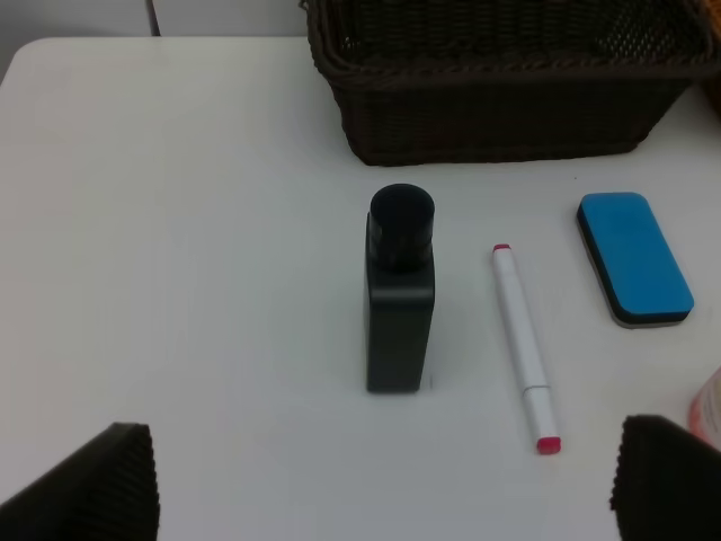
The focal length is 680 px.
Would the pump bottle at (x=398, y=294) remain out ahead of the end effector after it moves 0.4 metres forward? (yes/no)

No

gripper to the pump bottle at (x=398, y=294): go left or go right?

Right

